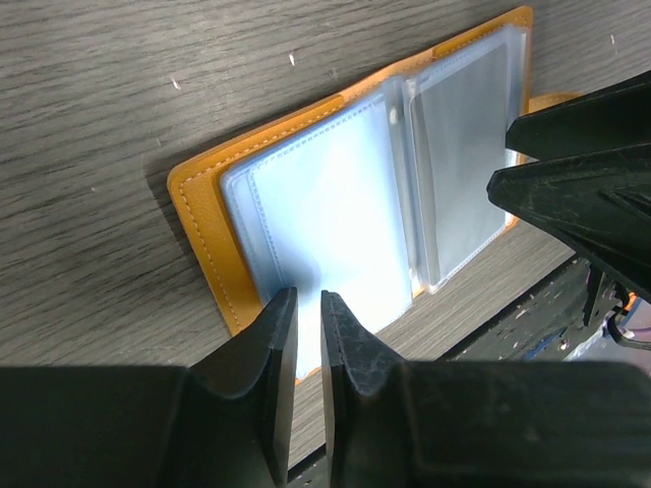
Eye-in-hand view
lens-to-point (126, 284) distance (cm):
12.0
point (553, 56)-point (401, 151) closer to camera:
point (401, 151)
straight-line distance point (460, 145) to point (417, 59) (cm):
4.0
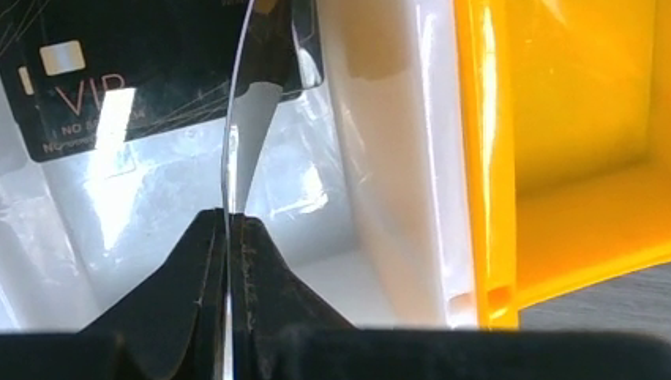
lens-to-point (152, 152) distance (cm):
22.2
point (284, 120)-point (199, 306) closer to camera:
point (199, 306)
straight-line distance point (152, 152) to point (441, 276) (cm):
10.2
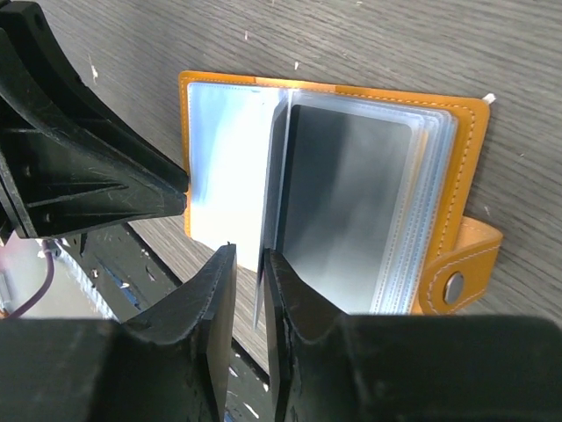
lens-to-point (163, 171) distance (cm):
21.7
point (482, 238)-point (147, 95) closer to camera:
point (482, 238)
straight-line distance point (147, 95) to point (216, 272) (cm):
18.5
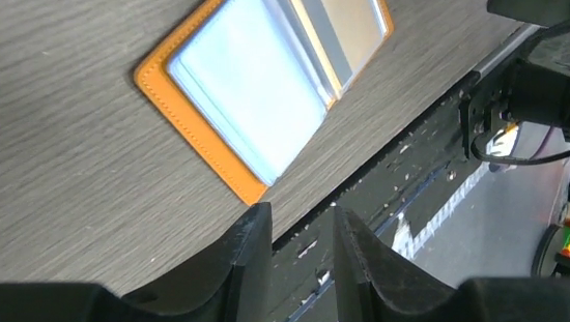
lens-to-point (531, 158) distance (cm):
52.3
point (519, 321)-point (64, 147) closer to camera:
point (519, 321)
straight-line distance point (519, 321) to point (134, 268) (cm):
21.3
